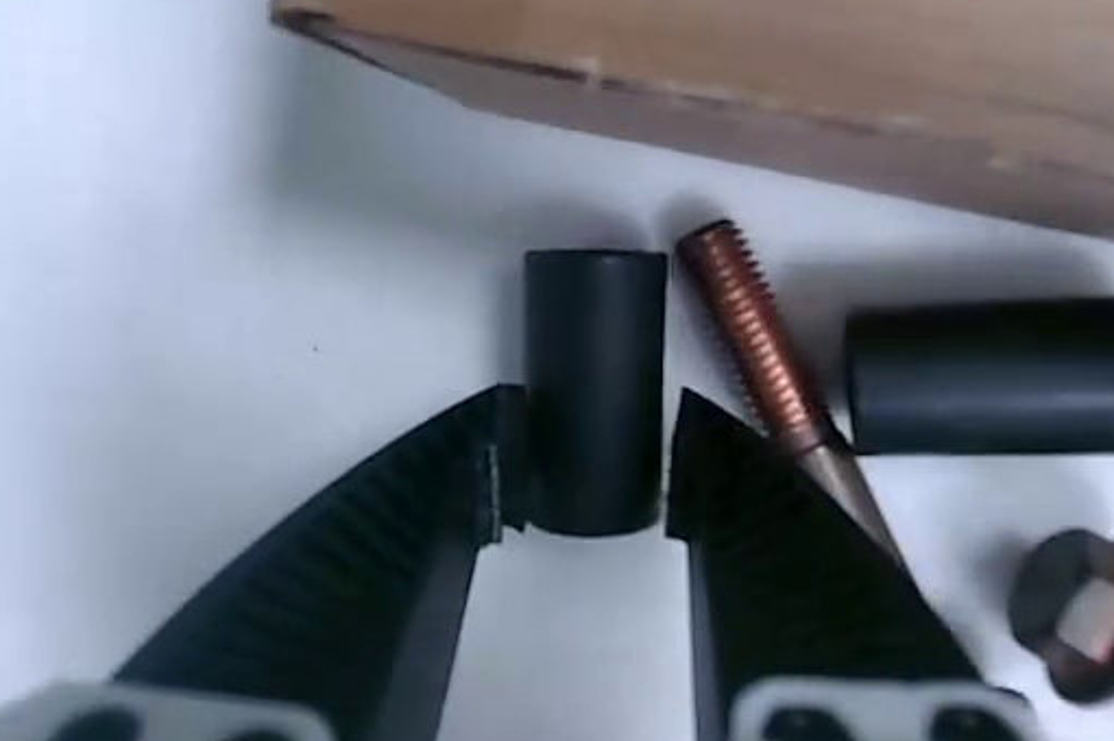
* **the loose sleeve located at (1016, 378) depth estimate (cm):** 11.8
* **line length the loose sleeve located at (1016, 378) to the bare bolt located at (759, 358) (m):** 0.032
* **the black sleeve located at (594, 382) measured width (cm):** 1.9
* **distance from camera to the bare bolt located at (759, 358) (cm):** 13.2
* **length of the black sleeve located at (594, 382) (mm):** 38
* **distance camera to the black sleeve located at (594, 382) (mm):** 131
